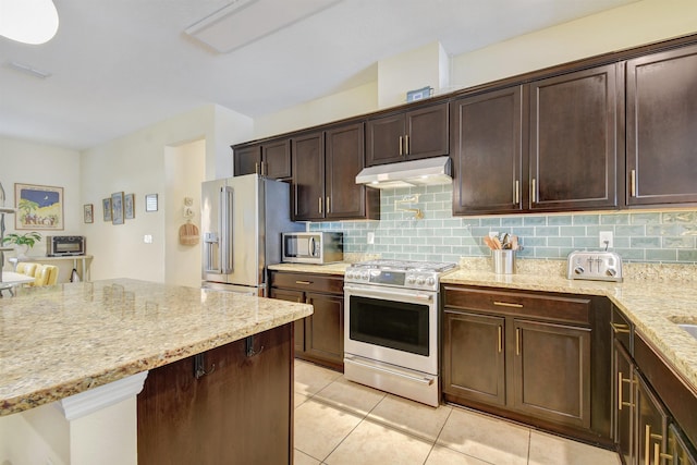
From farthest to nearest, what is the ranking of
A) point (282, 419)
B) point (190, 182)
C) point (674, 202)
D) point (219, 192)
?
point (190, 182), point (219, 192), point (674, 202), point (282, 419)

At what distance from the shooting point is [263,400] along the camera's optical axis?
1189 millimetres

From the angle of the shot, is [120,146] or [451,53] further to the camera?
[120,146]

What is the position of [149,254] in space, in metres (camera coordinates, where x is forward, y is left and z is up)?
(4.44, 2.83, -0.31)

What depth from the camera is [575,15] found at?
7.42 feet

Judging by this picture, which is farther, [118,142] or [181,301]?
[118,142]

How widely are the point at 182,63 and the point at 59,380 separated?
3067mm

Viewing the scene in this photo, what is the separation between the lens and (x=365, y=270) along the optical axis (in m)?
2.51

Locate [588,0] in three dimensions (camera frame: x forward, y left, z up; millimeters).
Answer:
(2111, -1628, 1573)

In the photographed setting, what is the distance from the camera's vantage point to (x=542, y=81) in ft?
6.94

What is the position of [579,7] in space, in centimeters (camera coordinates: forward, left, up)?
(217, -161, 157)

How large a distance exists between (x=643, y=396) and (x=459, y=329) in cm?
103

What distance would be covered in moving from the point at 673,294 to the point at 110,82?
482 cm

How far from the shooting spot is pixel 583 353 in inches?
70.1

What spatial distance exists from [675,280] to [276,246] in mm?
3108

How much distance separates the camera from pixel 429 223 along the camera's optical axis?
289 centimetres

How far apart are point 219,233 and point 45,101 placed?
272cm

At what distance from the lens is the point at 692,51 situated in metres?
1.72

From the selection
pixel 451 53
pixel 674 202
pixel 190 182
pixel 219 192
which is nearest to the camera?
pixel 674 202

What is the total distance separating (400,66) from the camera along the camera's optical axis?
2.78 m

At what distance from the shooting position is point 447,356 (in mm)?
2203

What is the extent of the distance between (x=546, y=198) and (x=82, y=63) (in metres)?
4.07

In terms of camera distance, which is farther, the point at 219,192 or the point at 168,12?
the point at 219,192
